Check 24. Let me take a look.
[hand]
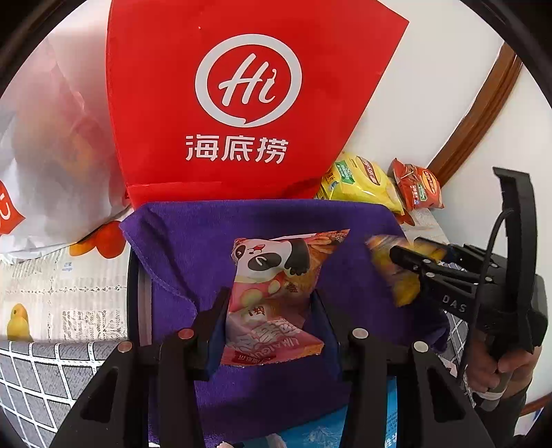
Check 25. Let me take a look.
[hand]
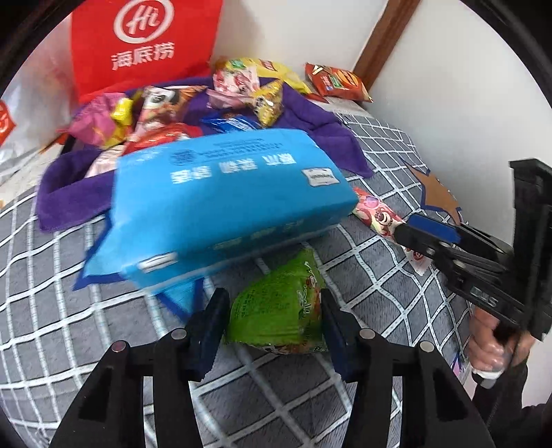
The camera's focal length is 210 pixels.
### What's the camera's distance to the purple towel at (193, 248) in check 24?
203 mm or so.

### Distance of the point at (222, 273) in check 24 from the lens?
Close to 198 mm.

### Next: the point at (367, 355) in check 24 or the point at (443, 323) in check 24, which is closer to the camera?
It looks like the point at (367, 355) in check 24 is nearer.

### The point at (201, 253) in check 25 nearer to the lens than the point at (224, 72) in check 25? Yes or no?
Yes.

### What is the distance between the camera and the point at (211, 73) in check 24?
115 mm.

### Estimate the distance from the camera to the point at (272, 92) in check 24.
Roughly 141 mm from the viewpoint.

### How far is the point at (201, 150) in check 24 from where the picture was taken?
Around 171 mm.

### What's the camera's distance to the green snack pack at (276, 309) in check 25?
Roughly 89 mm from the viewpoint.

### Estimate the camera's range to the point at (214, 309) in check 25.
Roughly 92 mm from the viewpoint.

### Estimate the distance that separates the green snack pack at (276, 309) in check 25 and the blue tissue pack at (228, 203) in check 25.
Just about 59 mm.

